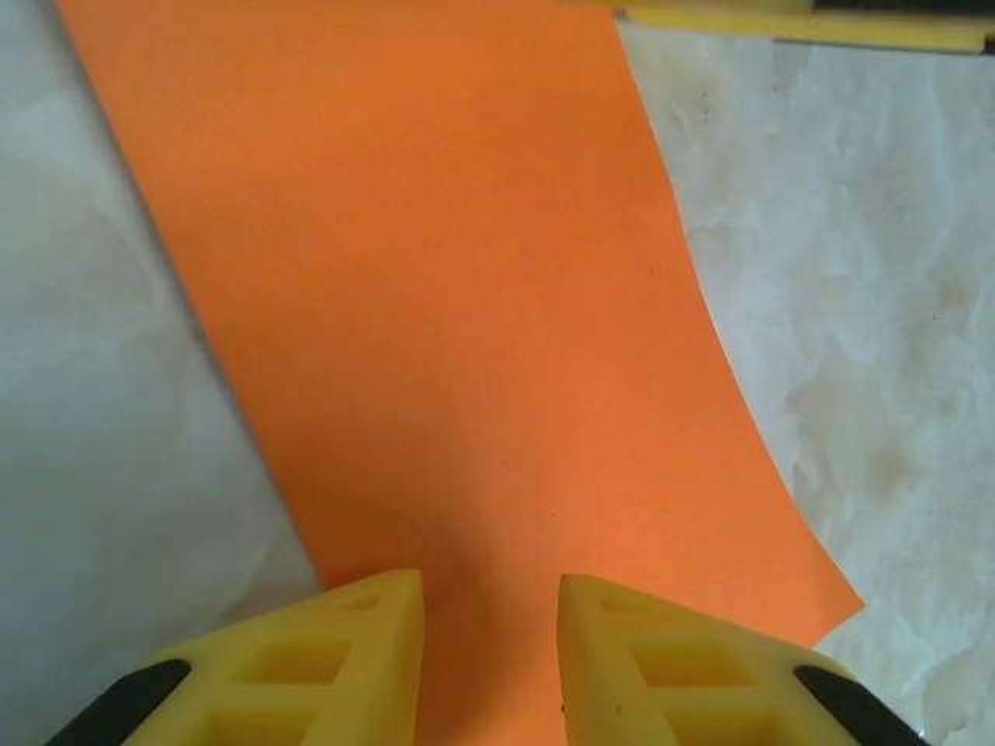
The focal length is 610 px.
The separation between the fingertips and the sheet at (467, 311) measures 0.046 m.
